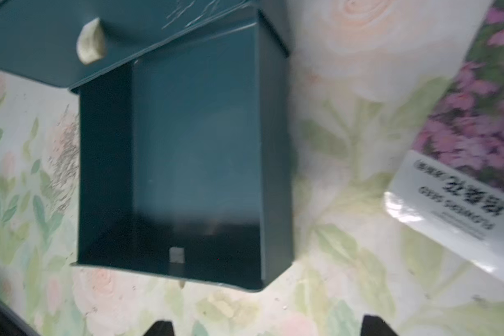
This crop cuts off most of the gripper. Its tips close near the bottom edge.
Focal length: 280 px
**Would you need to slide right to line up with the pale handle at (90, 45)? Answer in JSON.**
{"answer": false}

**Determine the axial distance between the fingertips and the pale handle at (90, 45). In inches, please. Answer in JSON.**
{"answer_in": 4.4}

